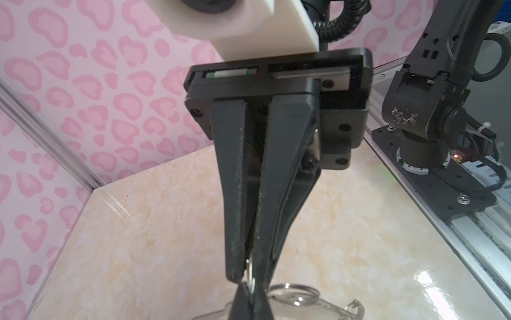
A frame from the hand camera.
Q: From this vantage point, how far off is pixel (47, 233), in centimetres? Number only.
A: 55.8
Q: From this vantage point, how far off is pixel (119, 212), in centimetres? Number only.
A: 57.5
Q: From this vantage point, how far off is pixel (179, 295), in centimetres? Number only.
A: 38.1
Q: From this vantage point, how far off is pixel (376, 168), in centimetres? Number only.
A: 42.9
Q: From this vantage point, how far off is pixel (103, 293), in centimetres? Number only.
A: 42.7
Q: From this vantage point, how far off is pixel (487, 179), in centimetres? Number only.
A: 35.2
